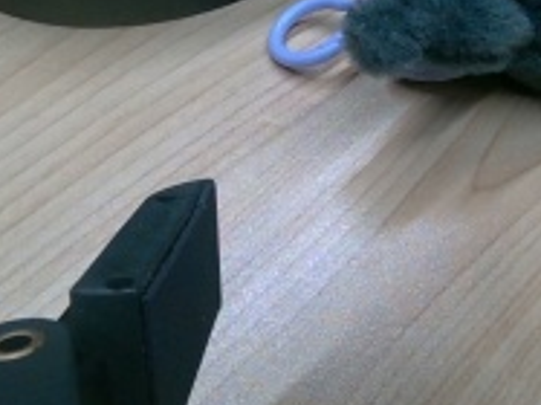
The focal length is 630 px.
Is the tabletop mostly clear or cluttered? mostly clear
How much more remote from the camera is the spot at (x=143, y=169) than the spot at (x=247, y=351) (cm)? Digits only. 3
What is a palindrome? A palindrome is a word or phrase that reads the same forwards and backwards.
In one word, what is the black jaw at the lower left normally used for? gripping
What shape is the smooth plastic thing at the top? a rounded loop
